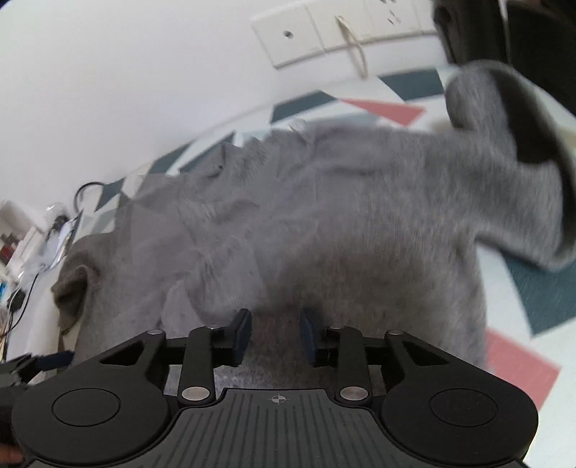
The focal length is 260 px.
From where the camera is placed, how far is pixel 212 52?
0.34 meters

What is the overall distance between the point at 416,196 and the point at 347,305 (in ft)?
0.35

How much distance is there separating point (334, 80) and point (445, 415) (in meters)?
0.46

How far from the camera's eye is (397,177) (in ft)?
0.71

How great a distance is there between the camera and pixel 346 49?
326mm

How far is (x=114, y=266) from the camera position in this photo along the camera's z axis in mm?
322

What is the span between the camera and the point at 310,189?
0.824ft

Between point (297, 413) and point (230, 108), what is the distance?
47.5 centimetres

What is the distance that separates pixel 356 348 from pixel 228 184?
0.28m

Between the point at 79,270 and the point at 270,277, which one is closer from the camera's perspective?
the point at 270,277

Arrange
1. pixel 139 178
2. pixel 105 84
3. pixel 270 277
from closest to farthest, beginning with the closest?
1. pixel 270 277
2. pixel 105 84
3. pixel 139 178

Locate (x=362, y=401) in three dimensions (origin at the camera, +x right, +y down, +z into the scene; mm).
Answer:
(20, 35, 55)

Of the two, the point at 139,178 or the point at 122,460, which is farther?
the point at 139,178

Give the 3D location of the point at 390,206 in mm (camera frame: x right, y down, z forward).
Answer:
(91, -37, 203)

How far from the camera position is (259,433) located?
46mm

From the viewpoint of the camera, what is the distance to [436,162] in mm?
193

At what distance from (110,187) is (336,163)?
0.55 meters

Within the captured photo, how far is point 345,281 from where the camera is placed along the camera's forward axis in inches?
7.49

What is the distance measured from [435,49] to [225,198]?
16.34 inches

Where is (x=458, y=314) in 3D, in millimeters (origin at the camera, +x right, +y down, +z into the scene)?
(116, 40, 143)

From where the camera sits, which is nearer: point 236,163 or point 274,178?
point 274,178

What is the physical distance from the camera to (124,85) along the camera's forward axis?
37.2cm

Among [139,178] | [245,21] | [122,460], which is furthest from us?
[139,178]
